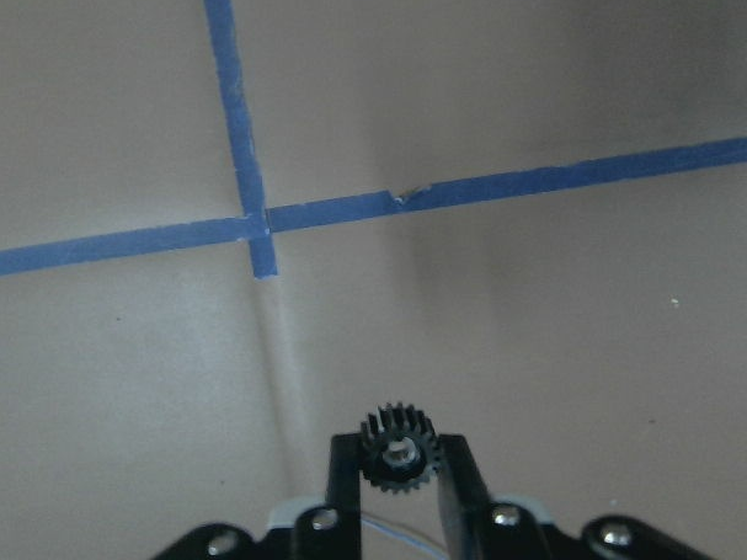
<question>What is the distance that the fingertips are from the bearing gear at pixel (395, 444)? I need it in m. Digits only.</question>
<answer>0.014</answer>
